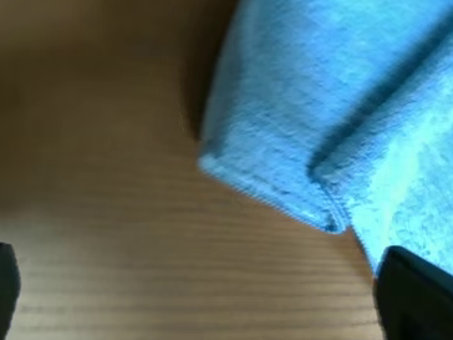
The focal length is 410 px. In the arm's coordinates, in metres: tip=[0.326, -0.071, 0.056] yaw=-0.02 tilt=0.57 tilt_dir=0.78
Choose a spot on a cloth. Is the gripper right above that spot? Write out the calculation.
Cloth: pixel (398, 101)
Going straight down, the gripper lands at: (119, 198)
Offset right in the image: about 0.138 m
Offset up in the image: about 0.039 m
Image right, in the arm's axes = (cos(yaw), sin(yaw)) = (cos(-0.02), sin(-0.02)) = (1.000, -0.020)
Image up, in the arm's axes = (-sin(yaw), cos(yaw)) = (0.020, 1.000)
Move = offset right * image right + offset up * image up = 0.138 * (1.000, -0.020) + 0.039 * (0.020, 1.000) = (0.139, 0.036) m
New position = tip + move = (0.326, -0.071) + (0.139, 0.036) = (0.465, -0.035) m
Distance to move = sqrt(0.139^2 + 0.036^2) = 0.144 m
Lined up (within 0.02 m)? 0.144 >= 0.02, so no
